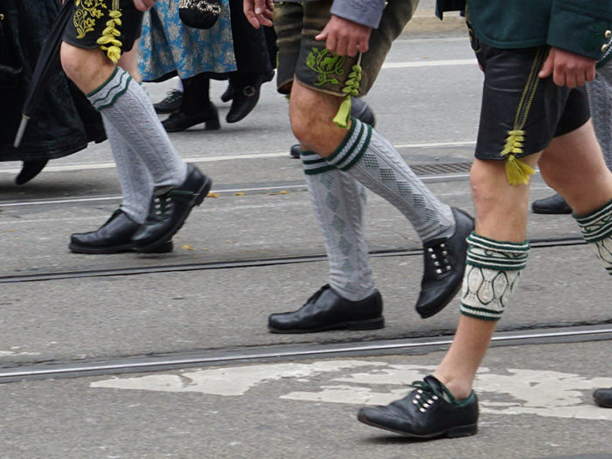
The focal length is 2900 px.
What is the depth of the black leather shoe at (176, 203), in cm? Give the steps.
Edges: (200, 169), (135, 251)
Actual size across the view ~ 39.1 cm
Apparent size = sqrt((200 - 135)**2 + (251 - 169)**2) = 105 px
Distance = focal length * actual size / apparent size = 2900 * 39.1 / 105 = 1079.9 cm
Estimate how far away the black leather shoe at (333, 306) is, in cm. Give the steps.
Edges: (268, 316), (383, 310)
Actual size across the view ~ 34.8 cm
Apparent size = sqrt((383 - 268)**2 + (316 - 310)**2) = 115 px
Distance = focal length * actual size / apparent size = 2900 * 34.8 / 115 = 877.6 cm
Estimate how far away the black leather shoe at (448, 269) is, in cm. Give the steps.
Edges: (453, 207), (429, 318)
Actual size across the view ~ 33.5 cm
Apparent size = sqrt((453 - 429)**2 + (318 - 207)**2) = 114 px
Distance = focal length * actual size / apparent size = 2900 * 33.5 / 114 = 852.2 cm
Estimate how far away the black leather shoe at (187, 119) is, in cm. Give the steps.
Edges: (162, 124), (218, 115)
Actual size across the view ~ 34.3 cm
Apparent size = sqrt((218 - 162)**2 + (124 - 115)**2) = 57 px
Distance = focal length * actual size / apparent size = 2900 * 34.3 / 57 = 1745.1 cm
